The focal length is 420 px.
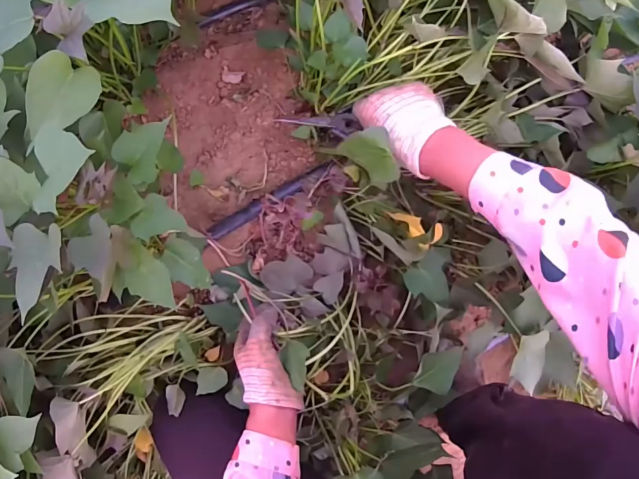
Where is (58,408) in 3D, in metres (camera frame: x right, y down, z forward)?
(-0.287, 0.174, 0.356)

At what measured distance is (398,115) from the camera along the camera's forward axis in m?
0.40

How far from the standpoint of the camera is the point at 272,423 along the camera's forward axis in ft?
1.35

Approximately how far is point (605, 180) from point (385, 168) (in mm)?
334

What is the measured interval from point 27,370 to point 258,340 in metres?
0.25

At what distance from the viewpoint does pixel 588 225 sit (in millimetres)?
278

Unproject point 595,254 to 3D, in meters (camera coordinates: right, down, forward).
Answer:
(0.213, 0.007, 0.268)

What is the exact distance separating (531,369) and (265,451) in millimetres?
318

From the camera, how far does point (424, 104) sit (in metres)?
0.40

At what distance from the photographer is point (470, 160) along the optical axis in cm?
36.6

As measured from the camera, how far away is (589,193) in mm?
293

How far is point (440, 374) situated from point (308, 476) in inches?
8.25

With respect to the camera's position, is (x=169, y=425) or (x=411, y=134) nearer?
(x=411, y=134)

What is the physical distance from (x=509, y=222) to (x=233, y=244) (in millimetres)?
359

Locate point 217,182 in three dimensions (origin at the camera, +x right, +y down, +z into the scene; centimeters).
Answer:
(-14.1, -8.0, 56.0)

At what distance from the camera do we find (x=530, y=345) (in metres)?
0.42

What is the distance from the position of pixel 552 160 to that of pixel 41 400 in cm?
66.9

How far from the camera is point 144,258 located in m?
0.35

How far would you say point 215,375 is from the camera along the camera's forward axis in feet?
1.58
